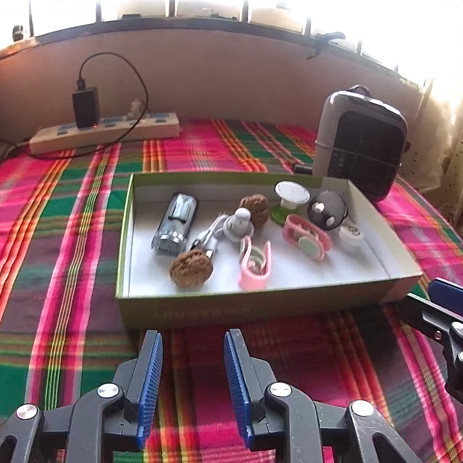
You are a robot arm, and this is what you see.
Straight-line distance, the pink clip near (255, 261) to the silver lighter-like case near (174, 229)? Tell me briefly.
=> Around 6.6 centimeters, point to point.
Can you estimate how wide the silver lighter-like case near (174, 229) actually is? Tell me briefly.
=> That'd be about 2.3 centimeters.
